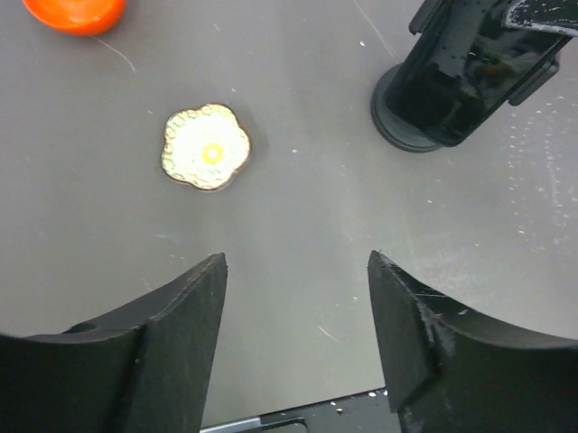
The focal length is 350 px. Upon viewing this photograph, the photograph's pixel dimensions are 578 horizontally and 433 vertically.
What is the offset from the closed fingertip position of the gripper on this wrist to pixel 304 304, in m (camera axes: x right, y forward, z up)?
(0.012, 0.251, -0.080)

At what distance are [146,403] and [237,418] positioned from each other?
365 millimetres

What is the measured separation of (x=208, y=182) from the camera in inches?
15.68

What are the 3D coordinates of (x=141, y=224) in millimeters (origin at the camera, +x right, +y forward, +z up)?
(-178, 412, -8)

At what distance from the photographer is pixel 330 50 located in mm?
432

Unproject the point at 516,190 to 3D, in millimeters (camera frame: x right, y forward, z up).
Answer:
(262, 411, 31)

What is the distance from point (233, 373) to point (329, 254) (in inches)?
6.75

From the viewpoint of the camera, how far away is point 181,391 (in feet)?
0.308

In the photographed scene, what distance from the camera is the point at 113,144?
42.3 centimetres

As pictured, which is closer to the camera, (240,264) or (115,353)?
(115,353)

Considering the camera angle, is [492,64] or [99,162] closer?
[492,64]

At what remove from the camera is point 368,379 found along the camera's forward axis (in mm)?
391

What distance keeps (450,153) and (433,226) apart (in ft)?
0.296

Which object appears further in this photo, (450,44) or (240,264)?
(240,264)

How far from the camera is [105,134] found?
1.391ft

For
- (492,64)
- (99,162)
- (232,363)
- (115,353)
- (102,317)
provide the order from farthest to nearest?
(99,162) → (232,363) → (492,64) → (102,317) → (115,353)

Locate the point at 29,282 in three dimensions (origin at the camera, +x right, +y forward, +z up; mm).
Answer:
(-308, 406, -77)

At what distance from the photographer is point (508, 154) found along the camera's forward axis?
0.416 metres

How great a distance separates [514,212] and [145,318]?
1.443 feet

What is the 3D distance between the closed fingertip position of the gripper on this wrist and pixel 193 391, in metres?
0.064

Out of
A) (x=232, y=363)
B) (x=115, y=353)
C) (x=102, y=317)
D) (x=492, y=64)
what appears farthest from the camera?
(x=232, y=363)

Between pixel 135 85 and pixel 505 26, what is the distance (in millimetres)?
393

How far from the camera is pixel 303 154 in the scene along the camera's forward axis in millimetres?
419

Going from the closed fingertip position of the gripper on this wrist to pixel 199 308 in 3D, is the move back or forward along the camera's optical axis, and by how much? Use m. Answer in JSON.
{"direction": "back", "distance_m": 0.039}

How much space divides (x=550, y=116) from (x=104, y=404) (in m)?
0.520

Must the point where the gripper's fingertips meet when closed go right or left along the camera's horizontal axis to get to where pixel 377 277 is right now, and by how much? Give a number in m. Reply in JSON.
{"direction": "right", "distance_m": 0.030}

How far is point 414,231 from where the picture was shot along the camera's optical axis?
407 mm
